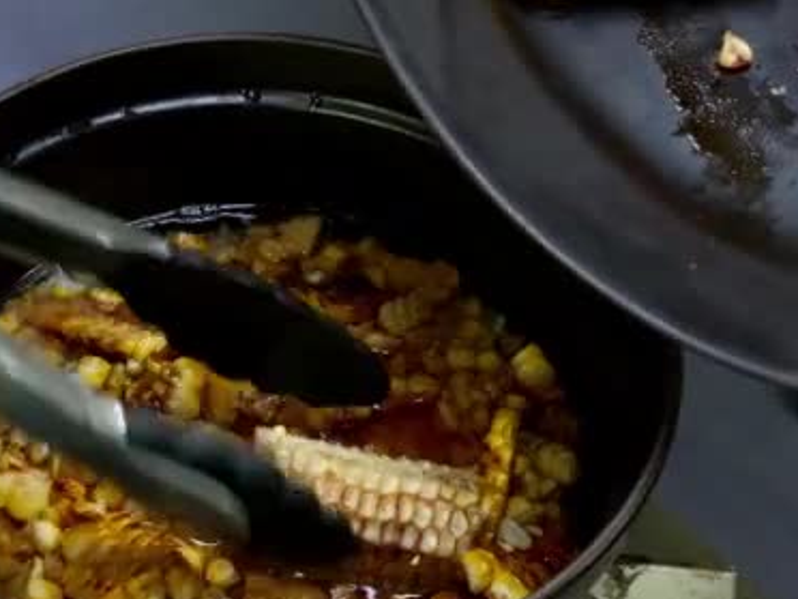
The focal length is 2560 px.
Out of the black tongs at (93, 417) and the corn cob at (385, 492), the one further from the camera is the corn cob.
The depth of pixel (91, 155) is 779 millimetres.
Pixel (415, 151) has a depth from the camera of 782 millimetres.
The range from the camera to pixel (427, 372) is 774 millimetres.
From the viewpoint of this photo, pixel (74, 172) is 781 millimetres away.
